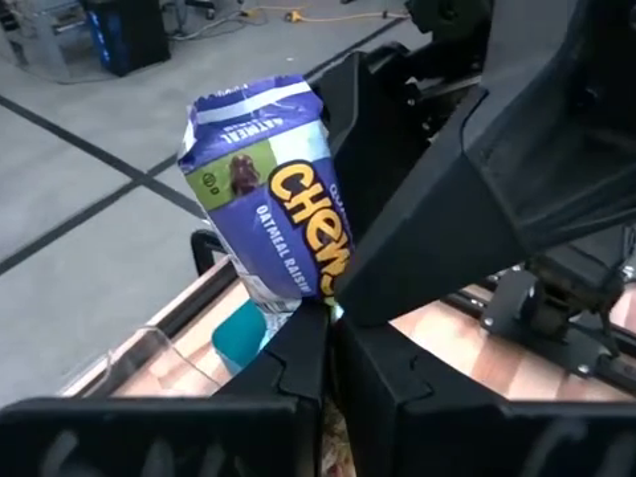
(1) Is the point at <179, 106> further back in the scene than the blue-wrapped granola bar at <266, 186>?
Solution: yes
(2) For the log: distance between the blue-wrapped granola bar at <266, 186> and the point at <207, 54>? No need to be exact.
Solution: 370 centimetres
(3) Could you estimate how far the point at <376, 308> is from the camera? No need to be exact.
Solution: 9 centimetres
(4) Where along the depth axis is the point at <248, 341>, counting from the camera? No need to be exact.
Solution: 51 centimetres
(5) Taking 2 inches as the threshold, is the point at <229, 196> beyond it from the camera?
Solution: yes
